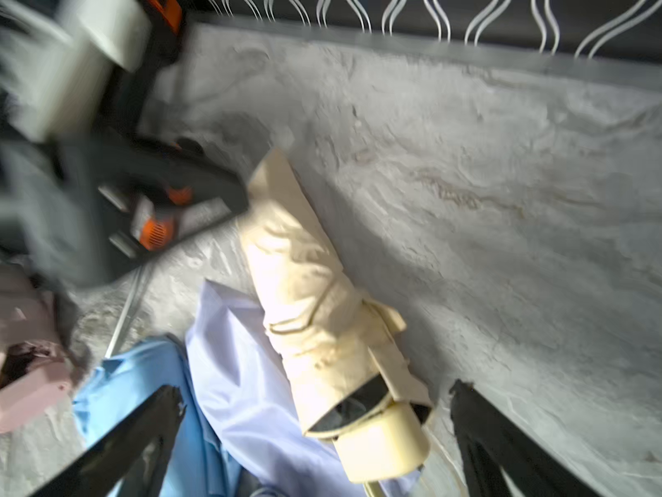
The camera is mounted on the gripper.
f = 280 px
pixel x=545, y=312 observed depth: 16.9 centimetres
camera-to-lilac sleeve at x=241, y=366 distance: 17.3 centimetres
line length pixel x=114, y=343 to the cream umbrella at x=309, y=300: 22.7 centimetres
